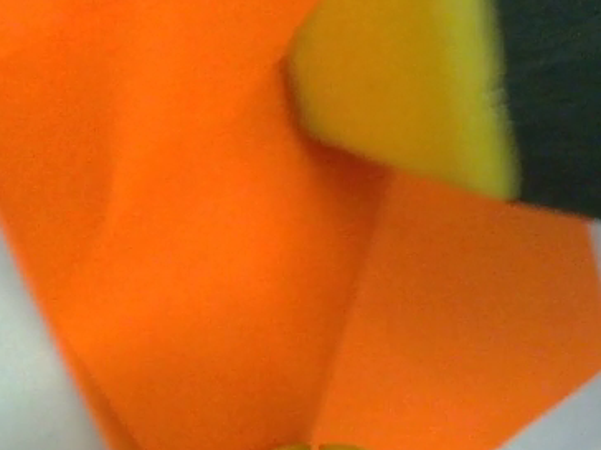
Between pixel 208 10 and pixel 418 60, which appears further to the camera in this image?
pixel 208 10

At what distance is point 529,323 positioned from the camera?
0.124 metres

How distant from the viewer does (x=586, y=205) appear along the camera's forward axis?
0.203 ft

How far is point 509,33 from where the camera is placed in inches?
2.44

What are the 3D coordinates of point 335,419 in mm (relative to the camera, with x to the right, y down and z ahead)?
(6, 32, 106)

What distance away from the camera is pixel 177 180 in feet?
0.300

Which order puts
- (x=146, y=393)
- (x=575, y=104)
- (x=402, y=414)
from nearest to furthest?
(x=575, y=104), (x=146, y=393), (x=402, y=414)

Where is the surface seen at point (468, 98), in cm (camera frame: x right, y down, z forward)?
(1.7, -1.3, 6.5)

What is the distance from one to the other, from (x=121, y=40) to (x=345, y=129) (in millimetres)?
32

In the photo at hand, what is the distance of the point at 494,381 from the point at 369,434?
0.028m

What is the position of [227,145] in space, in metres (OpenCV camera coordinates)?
(-0.011, -0.011, 0.094)

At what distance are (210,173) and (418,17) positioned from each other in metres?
0.039

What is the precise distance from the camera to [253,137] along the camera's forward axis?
0.096 meters

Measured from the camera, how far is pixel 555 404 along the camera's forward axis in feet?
0.425

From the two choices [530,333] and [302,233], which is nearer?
[302,233]

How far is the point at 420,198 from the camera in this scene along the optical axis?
111 millimetres

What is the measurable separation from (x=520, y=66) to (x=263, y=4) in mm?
46

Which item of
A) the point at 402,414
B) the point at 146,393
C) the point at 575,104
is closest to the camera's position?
the point at 575,104

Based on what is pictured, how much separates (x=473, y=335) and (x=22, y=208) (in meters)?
0.079

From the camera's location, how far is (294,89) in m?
0.098

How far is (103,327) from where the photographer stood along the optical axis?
8.8 centimetres

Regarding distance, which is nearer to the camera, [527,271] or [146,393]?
[146,393]

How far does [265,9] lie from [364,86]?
0.087 feet
